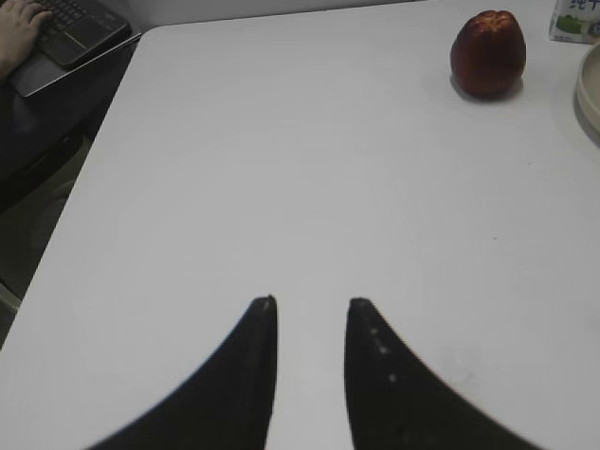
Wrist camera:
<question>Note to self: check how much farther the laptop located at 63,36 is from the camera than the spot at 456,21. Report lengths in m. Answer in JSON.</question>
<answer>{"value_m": 0.152}</answer>
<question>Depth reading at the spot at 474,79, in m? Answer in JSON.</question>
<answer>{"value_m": 0.434}</answer>
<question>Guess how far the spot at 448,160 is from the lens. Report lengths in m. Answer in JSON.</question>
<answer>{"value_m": 0.415}</answer>
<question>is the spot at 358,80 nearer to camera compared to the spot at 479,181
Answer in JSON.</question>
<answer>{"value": false}</answer>
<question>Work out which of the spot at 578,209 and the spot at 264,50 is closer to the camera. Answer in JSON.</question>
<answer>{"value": "spot at 578,209"}</answer>
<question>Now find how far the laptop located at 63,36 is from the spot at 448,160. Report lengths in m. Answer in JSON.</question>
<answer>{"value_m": 0.601}</answer>
